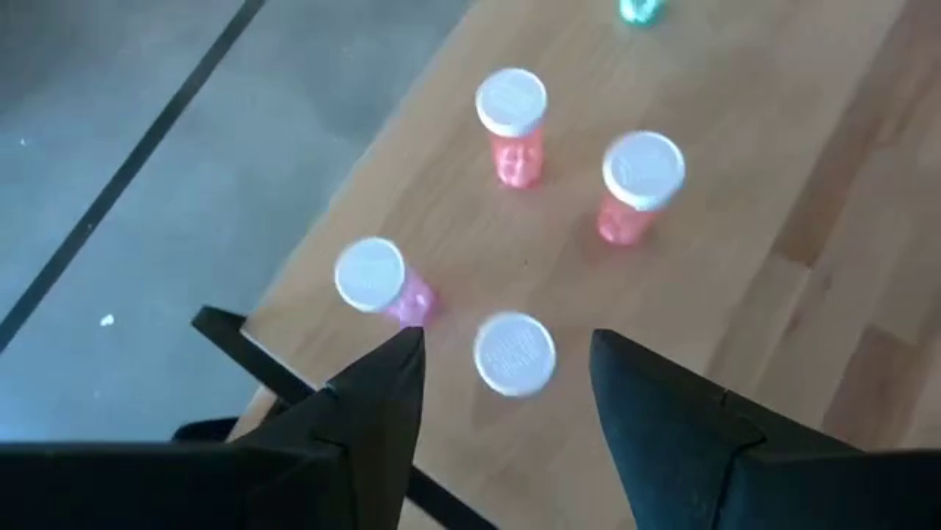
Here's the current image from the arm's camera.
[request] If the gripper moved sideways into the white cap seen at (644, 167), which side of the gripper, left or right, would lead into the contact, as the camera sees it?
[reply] Right
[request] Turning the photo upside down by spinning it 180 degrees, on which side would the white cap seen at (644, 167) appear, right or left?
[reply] Left
